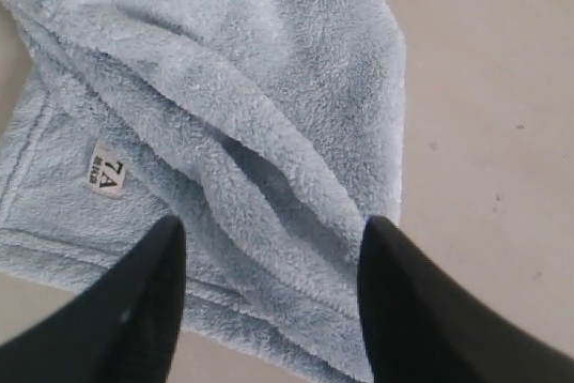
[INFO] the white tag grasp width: 0.8 in.
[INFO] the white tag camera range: 10.9 in.
